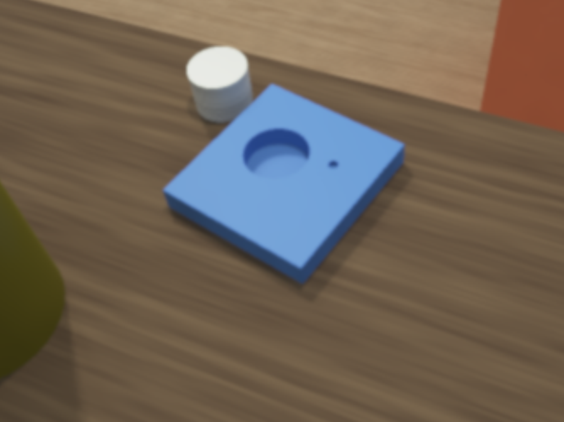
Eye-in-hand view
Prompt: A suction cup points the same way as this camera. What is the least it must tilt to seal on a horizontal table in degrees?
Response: 38

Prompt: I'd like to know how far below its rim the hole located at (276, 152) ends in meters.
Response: 0.011

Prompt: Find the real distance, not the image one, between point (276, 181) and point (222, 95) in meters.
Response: 0.065

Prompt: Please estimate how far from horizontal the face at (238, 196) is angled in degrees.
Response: 0

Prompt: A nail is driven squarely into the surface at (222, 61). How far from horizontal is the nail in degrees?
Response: 90

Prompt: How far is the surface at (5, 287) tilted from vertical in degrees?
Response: 0

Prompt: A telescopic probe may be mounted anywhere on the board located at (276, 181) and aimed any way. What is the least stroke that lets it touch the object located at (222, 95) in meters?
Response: 0.008

